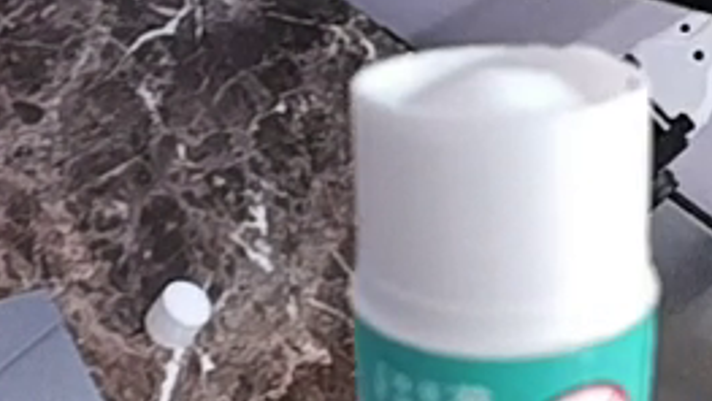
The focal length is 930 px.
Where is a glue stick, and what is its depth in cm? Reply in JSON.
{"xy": [507, 331], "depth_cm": 5.8}
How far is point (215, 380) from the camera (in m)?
0.396
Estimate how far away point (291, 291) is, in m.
0.466
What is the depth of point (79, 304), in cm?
37.6
